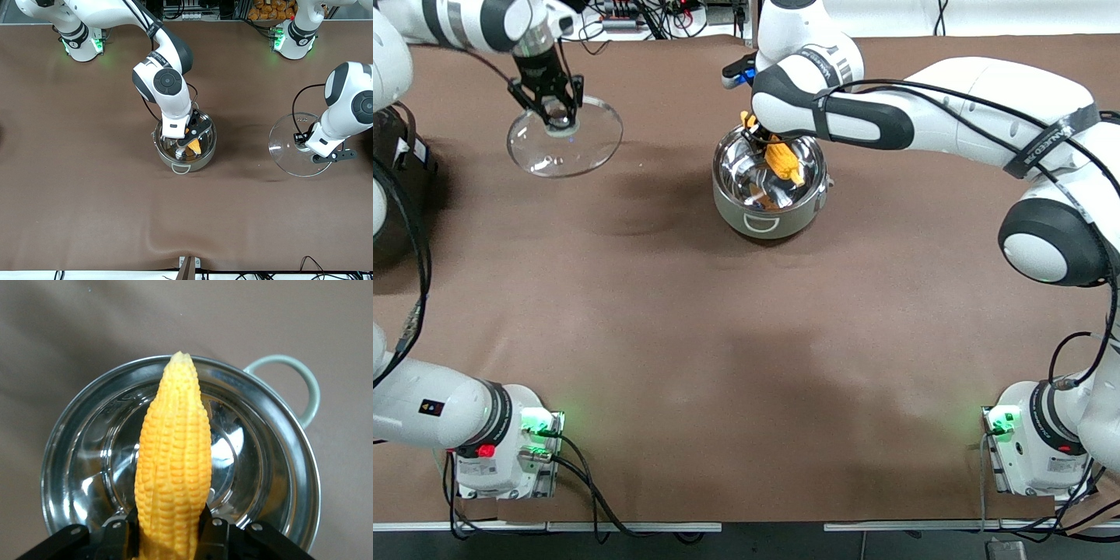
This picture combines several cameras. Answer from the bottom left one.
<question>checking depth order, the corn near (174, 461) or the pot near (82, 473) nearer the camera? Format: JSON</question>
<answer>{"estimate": "corn"}</answer>
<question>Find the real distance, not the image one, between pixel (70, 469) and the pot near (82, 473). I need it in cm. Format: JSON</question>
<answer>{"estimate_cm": 1.4}</answer>
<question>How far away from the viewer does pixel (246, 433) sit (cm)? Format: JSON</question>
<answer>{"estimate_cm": 25.1}</answer>
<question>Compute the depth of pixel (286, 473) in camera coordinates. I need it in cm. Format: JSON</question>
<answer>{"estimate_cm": 20.1}</answer>
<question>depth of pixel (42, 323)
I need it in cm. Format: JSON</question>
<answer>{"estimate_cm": 33.0}</answer>
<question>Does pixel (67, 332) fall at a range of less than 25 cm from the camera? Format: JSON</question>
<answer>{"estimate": false}</answer>
